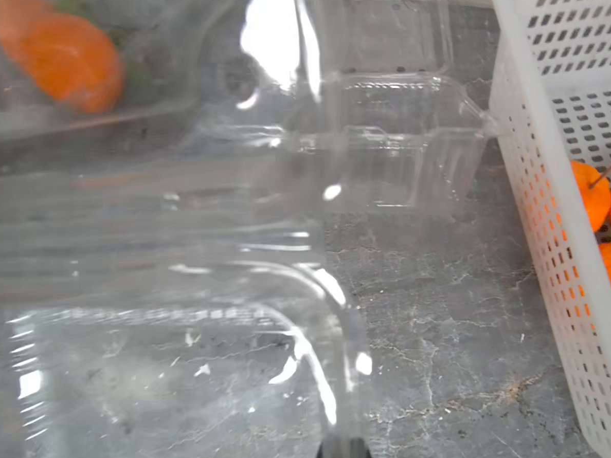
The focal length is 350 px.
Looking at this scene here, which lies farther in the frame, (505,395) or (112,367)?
(112,367)

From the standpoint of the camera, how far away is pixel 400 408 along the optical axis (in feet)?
0.78

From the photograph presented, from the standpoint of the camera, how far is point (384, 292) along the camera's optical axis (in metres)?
0.27

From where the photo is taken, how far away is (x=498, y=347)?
0.24 meters

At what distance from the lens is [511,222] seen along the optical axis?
0.893 ft

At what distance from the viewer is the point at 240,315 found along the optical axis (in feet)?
0.89

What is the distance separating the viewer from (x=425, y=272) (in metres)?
0.27

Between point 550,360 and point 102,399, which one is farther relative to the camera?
point 102,399

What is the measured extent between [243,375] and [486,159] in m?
0.26

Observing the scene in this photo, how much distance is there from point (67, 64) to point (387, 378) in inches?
12.46

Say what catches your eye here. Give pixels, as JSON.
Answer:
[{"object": "empty clear container", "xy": [395, 123]}]

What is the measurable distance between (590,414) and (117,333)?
1.105 feet

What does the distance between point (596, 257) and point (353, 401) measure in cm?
17.6

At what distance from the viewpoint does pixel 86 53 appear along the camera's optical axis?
0.28 m

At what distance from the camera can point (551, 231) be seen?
0.21 meters

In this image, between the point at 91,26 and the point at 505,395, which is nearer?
the point at 505,395

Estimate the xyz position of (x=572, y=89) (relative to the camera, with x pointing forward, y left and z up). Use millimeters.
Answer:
(300, -247, 120)

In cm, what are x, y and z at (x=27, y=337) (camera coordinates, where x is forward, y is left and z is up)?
(28.3, 20.6, -7.8)
